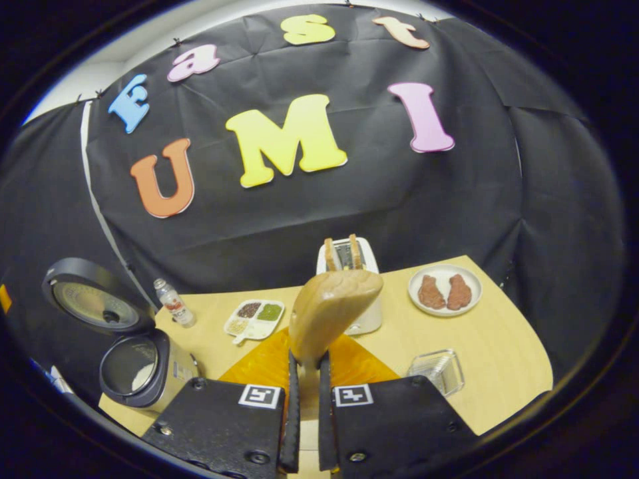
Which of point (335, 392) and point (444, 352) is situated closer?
point (335, 392)

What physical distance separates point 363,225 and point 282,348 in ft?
2.081

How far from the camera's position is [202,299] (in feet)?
2.289

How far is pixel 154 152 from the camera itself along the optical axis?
1.898 feet

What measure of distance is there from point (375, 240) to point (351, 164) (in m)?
0.298

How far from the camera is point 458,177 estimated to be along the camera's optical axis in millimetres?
625

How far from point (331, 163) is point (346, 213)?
0.626 ft

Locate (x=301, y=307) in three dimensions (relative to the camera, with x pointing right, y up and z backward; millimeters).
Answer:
(-7, -33, -88)

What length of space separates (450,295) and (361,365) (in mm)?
495

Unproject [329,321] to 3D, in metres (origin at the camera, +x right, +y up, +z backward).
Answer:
(0.005, -0.039, -0.084)

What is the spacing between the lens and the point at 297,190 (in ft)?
2.217

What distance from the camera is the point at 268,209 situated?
0.695 metres

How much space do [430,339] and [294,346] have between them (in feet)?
1.379

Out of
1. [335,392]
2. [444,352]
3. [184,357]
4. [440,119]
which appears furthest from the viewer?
[440,119]

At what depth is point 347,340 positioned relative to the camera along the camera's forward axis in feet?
0.383

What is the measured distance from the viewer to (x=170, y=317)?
2.005ft

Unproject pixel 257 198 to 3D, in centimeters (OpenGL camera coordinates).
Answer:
(-20.3, 15.6, -68.2)

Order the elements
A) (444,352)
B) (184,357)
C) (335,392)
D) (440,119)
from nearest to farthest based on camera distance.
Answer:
1. (335,392)
2. (444,352)
3. (184,357)
4. (440,119)

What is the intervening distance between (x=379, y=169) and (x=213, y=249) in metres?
0.670

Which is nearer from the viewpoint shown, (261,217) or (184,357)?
(184,357)

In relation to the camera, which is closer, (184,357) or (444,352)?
(444,352)

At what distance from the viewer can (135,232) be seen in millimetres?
673

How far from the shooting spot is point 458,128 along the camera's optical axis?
1.818ft
